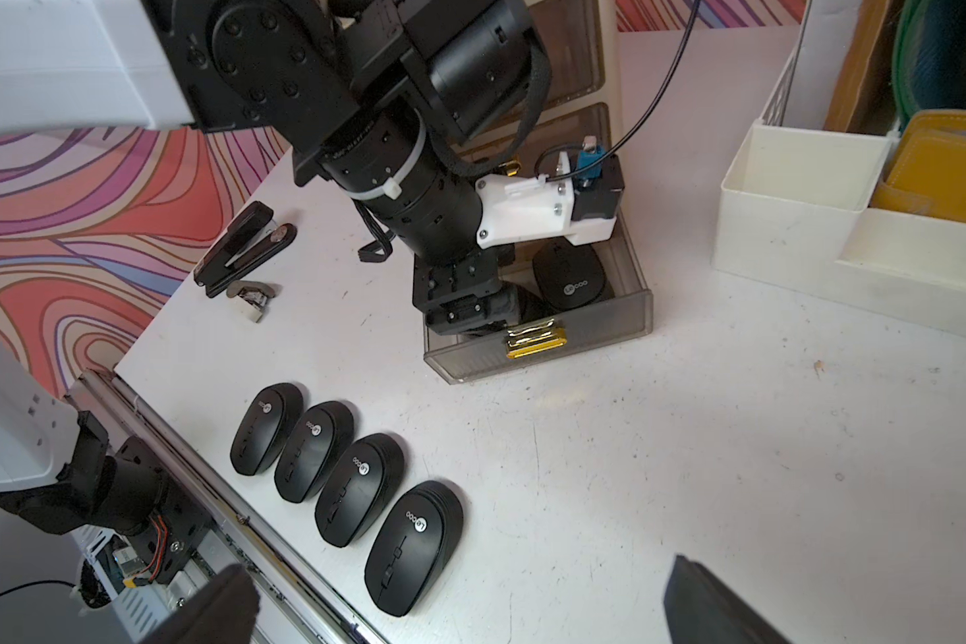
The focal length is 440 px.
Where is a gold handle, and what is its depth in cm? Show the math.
Pixel: (529, 340)
Endpoints: (506, 346), (564, 330)
Apparent size = √((564 - 506)² + (346 - 330)²) = 60 px
Real size ≈ 4.9 cm
Distance from the camera = focal length · real size / apparent size = 440 · 4.9 / 60 = 35.9 cm
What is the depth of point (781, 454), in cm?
31.9
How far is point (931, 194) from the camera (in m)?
0.290
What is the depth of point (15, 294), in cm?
58.6
